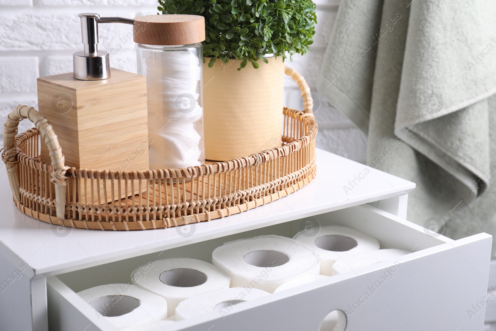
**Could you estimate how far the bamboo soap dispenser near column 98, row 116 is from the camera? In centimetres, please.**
Somewhere near 67.3 centimetres.

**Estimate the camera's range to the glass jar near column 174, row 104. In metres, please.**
Estimated at 0.735 metres.

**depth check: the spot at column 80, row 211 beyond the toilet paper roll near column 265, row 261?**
No

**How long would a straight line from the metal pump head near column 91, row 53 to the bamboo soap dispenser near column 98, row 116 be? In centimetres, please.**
Somewhere around 6.0 centimetres.

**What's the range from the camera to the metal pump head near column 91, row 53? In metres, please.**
0.681 metres.

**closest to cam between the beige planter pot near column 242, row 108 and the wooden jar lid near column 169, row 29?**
That's the wooden jar lid.

